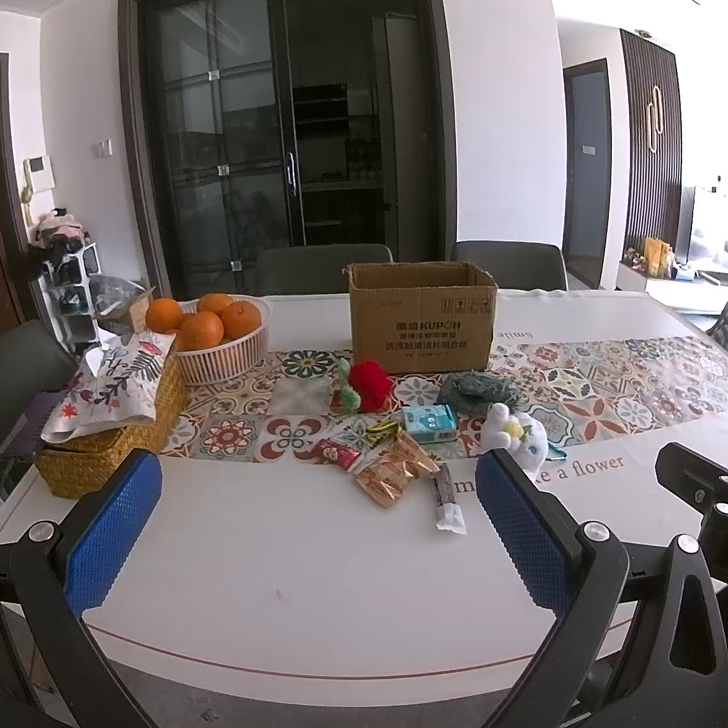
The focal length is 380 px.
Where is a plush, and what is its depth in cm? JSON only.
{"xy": [521, 435], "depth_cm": 39.9}
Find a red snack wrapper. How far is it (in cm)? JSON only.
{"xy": [331, 452], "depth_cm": 46.7}
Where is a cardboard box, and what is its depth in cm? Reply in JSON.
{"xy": [417, 317], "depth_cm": 57.8}
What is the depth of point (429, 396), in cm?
57.7
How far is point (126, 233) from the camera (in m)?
1.796
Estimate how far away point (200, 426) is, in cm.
55.3
